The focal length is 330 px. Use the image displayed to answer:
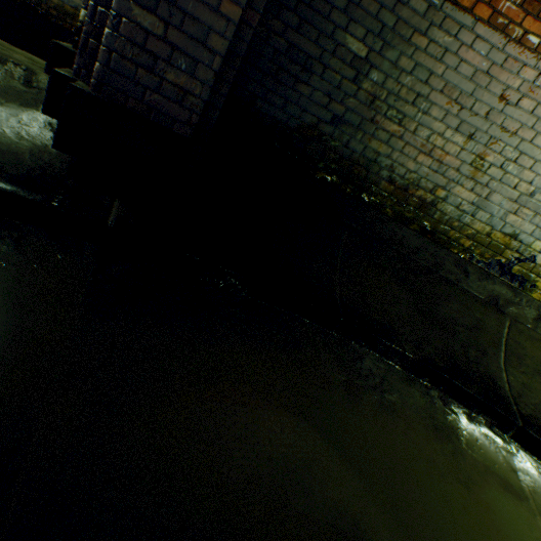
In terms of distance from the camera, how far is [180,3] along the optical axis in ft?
5.95

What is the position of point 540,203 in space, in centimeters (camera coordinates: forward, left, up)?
(310, -241, 61)

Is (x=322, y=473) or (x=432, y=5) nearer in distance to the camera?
(x=322, y=473)

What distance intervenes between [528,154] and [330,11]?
2.11m

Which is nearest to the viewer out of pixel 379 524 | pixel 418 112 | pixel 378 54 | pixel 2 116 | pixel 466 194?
pixel 379 524

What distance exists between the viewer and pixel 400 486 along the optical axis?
51.2 inches

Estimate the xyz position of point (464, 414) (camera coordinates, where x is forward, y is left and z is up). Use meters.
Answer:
(2.11, -1.18, -0.88)

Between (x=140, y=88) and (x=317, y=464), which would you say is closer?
(x=317, y=464)

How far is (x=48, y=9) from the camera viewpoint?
559 centimetres

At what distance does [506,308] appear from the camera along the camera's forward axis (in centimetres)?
327

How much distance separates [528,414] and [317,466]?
1.86 m

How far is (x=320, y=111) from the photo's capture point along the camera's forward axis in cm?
292

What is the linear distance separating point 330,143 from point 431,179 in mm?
1035

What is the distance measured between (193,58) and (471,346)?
294 cm

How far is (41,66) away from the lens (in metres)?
2.44

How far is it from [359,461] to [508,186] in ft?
9.85

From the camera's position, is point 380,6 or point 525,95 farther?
point 525,95

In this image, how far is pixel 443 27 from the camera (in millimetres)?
2726

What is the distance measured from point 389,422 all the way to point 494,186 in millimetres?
2613

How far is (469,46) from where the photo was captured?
278 centimetres

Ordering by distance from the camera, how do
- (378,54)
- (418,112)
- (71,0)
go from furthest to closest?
(71,0) → (418,112) → (378,54)

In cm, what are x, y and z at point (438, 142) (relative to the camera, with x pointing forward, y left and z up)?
(309, -152, 118)

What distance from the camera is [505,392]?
2377 millimetres
